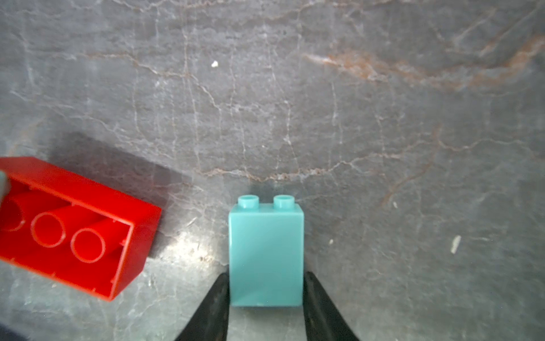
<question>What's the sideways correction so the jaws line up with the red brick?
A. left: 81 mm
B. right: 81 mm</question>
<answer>A</answer>
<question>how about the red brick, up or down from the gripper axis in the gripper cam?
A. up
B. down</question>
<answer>A</answer>
